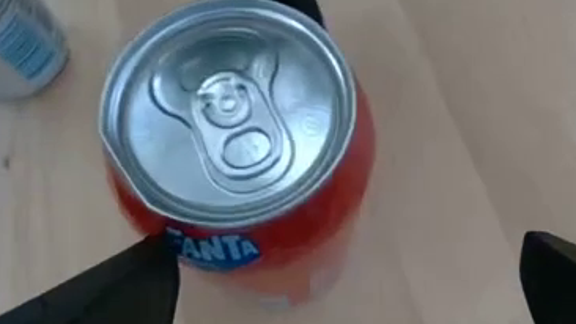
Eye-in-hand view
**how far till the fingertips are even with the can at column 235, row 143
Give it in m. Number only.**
0.009

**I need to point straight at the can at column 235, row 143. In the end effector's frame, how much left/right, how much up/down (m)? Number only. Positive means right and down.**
-0.026, -0.023

